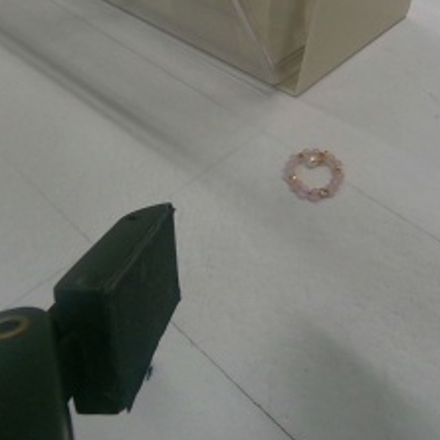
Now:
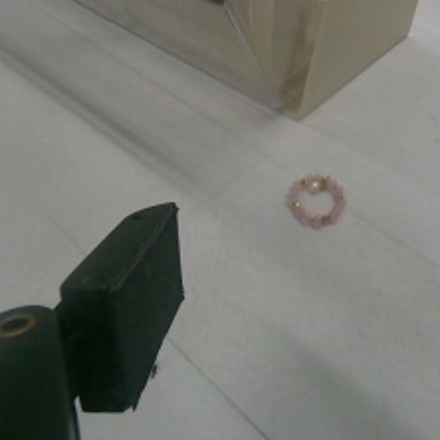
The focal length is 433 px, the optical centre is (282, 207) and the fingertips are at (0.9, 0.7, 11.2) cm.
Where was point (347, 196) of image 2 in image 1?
[345, 169]
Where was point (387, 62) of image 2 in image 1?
[385, 42]
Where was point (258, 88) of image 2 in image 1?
[254, 64]
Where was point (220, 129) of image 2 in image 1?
[216, 105]
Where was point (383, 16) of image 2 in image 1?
out of view
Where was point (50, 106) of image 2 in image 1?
[41, 81]
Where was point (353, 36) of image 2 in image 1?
[351, 14]
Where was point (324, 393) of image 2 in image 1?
[322, 364]
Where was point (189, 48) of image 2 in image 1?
[184, 27]
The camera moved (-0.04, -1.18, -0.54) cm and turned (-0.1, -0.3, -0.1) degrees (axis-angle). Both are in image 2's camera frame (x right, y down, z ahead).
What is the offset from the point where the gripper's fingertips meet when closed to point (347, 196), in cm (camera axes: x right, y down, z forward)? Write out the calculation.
Match in image 1: (345, 169)
Lens distortion: small
Without the rotation = (345, 169) rotated by (0.1, 0.3, 0.1) degrees = (347, 168)
Shift in y = 168 − 196 = -28 px
Pixels from centre = 168 − 207 = -39 px
Depth = (focal length × move down − pixels from centre × move ahead) ÷ shift = (433 × (-1.18) − (-39) × (-0.54)) ÷ (-28) = (-510.94 − 21.06) ÷ (-28) = -532 ÷ (-28) = 19.0 cm
Right of the camera = (x − centre x) × depth ÷ focal length = (347 − 282) × 19.0 ÷ 433 = 2.9 cm
Down from the camera = (y − centre y) × depth ÷ focal length = (196 − 207) × 19.0 ÷ 433 = -0.5 cm
Offset = (right, down, depth) − fingertips = (2.9, -0.5, 19.0) − (0.9, 0.7, 11.2) = (2.0, -1.2, 7.8) cm
Between the fingers? no
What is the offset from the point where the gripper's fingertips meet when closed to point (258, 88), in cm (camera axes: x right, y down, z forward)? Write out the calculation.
Match in image 1: (254, 64)
Lens distortion: small
Without the rotation = (254, 64) rotated by (0.1, 0.3, 0.1) degrees = (257, 63)
Shift in y = 63 − 88 = -25 px
Pixels from centre = 63 − 207 = -144 px
Depth = (focal length × move down − pixels from centre × move ahead) ÷ shift = (433 × (-1.18) − (-144) × (-0.54)) ÷ (-25) = (-510.94 − 77.76) ÷ (-25) = -588.7 ÷ (-25) = 23.5 cm
Right of the camera = (x − centre x) × depth ÷ focal length = (258 − 282) × 23.5 ÷ 433 = -1.3 cm
Down from the camera = (y − centre y) × depth ÷ focal length = (88 − 207) × 23.5 ÷ 433 = -6.5 cm
Offset = (right, down, depth) − fingertips = (-1.3, -6.5, 23.5) − (0.9, 0.7, 11.2) = (-2.2, -7.2, 12.3) cm
Between the fingers? no
